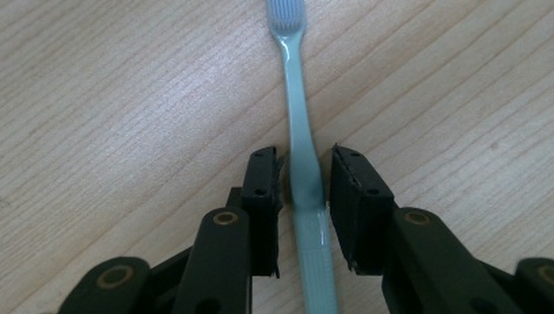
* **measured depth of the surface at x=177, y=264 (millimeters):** 66
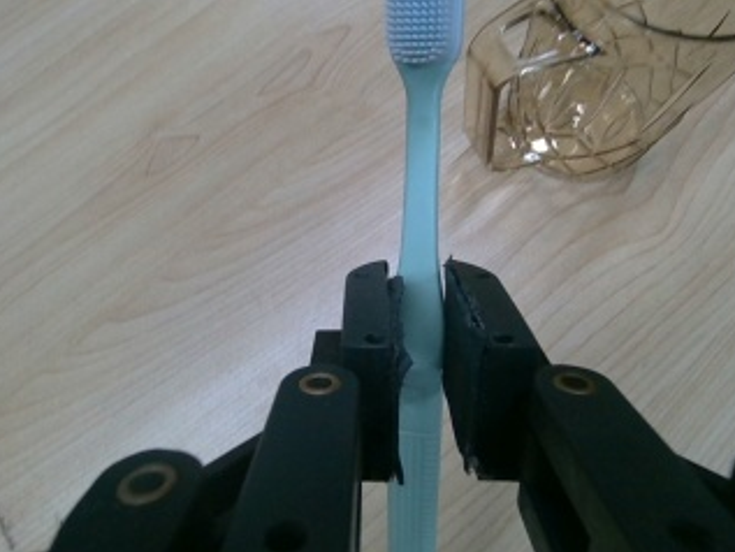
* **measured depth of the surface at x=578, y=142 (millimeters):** 208
